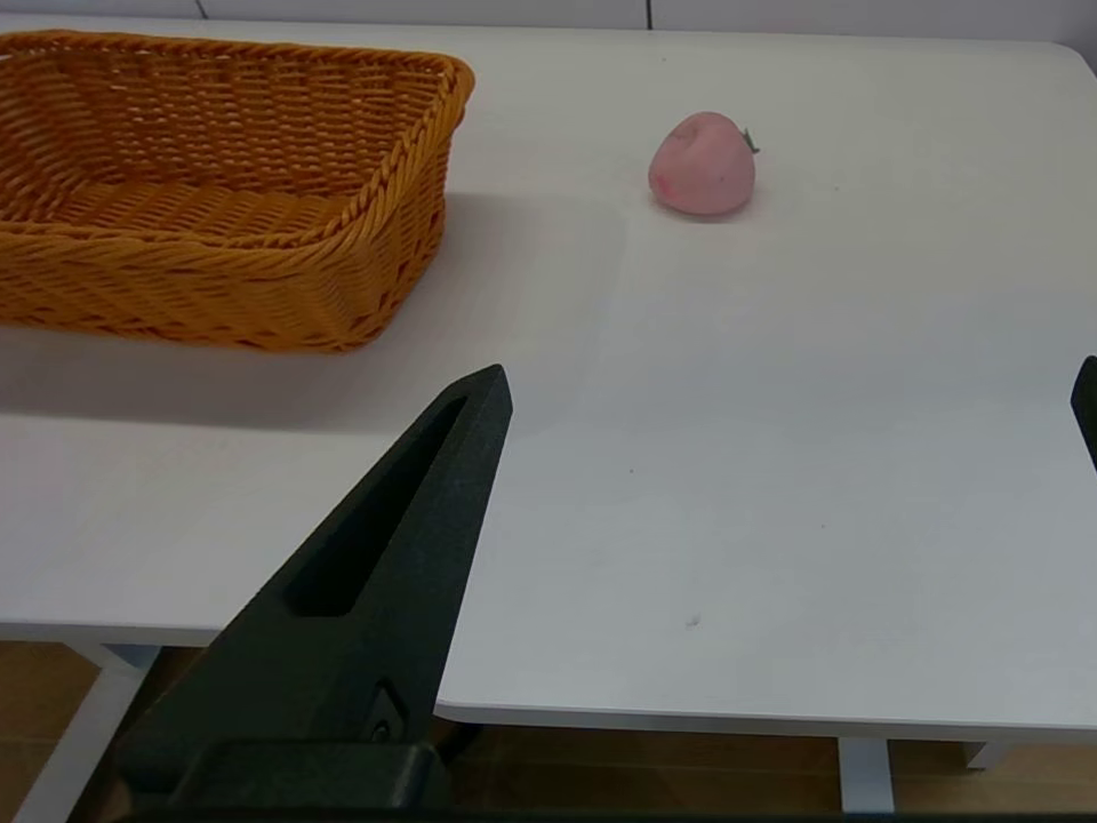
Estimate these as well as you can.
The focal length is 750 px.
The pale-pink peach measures 5.8 centimetres across.
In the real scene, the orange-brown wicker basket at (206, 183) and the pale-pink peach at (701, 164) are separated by 29.9 centimetres, point to point.
